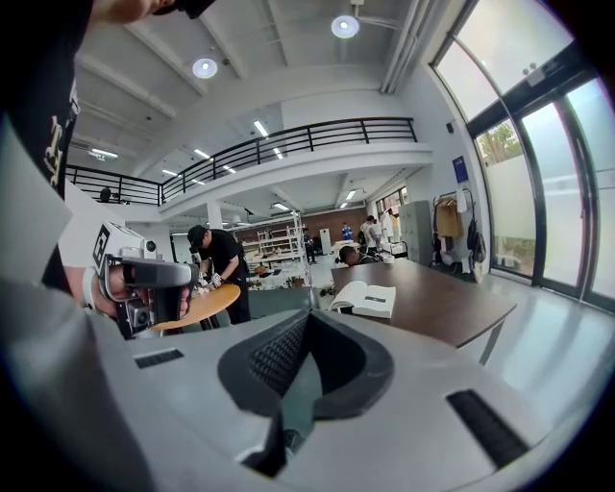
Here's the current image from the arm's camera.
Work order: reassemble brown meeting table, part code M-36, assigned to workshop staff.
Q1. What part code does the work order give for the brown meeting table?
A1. The work order gives the part code M-36.

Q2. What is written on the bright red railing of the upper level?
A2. The railing of the upper level is black, not bright red, and no writing can be seen on it.

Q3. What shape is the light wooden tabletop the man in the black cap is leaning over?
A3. Rounded, like a circle or oval

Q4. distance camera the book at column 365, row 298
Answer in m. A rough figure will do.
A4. around 0.7 m

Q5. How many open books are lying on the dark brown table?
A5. There is one open book on the dark brown table.

